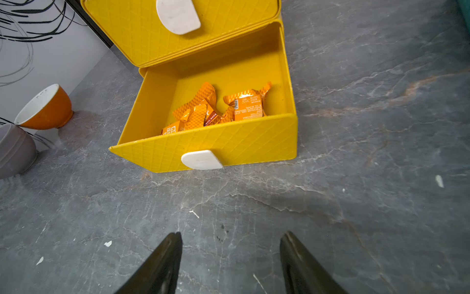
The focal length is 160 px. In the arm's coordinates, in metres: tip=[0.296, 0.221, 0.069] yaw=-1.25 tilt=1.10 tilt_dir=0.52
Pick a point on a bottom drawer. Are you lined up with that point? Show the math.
Bottom drawer: at (243, 62)
Spot straight below the gripper: (256, 248)
Offset right in the image ≈ 0.004 m
Offset up in the image ≈ 0.240 m
Image right, in the arm's axes = (cos(yaw), sin(yaw)) = (cos(-1.25), sin(-1.25)) = (0.315, -0.949)
Image up, in the arm's axes = (-sin(yaw), cos(yaw)) = (0.949, 0.315)
Move = offset right × image right + offset up × image up = 0.004 × (0.315, -0.949) + 0.240 × (0.949, 0.315) = (0.229, 0.072) m
Target = tip + move = (0.296, 0.221) + (0.229, 0.072) = (0.525, 0.293) m
Distance to move = √(0.229² + 0.072²) = 0.240 m
Lined up (within 0.02 m)? 0.240 ≥ 0.02, so no
